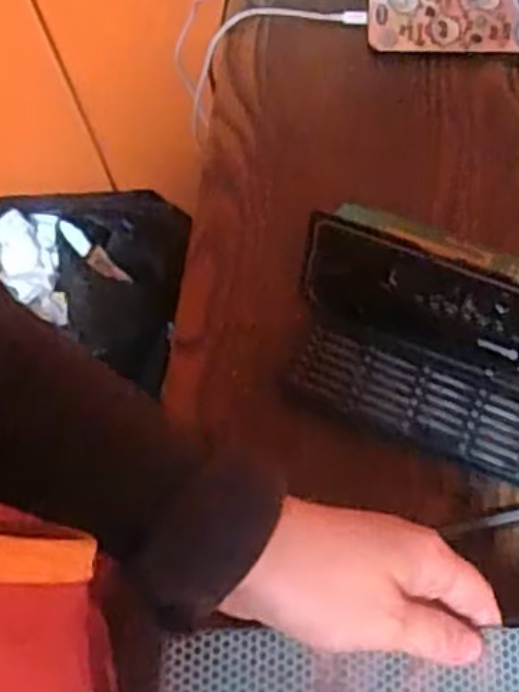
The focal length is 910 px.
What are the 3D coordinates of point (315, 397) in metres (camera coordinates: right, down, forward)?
(0.033, 0.028, 0.525)

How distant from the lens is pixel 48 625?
26.6cm

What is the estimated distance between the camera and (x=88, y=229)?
109.5 cm

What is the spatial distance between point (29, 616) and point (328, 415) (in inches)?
11.14

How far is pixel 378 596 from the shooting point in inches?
13.02

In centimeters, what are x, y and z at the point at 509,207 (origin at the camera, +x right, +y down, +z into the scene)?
(16.3, -9.0, 57.2)

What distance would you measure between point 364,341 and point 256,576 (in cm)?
23.3

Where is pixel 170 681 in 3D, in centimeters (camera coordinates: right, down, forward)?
(-2.9, 11.3, 33.7)

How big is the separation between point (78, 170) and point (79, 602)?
0.89 m

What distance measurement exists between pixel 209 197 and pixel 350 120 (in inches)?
4.33

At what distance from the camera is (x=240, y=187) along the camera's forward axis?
598mm

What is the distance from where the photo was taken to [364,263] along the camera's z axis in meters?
0.52

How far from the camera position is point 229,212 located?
0.59 m

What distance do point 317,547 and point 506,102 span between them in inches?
14.81

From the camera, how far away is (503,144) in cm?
58.2

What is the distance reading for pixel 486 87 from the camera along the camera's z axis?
0.59 meters

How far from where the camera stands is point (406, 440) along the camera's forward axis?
1.683 feet
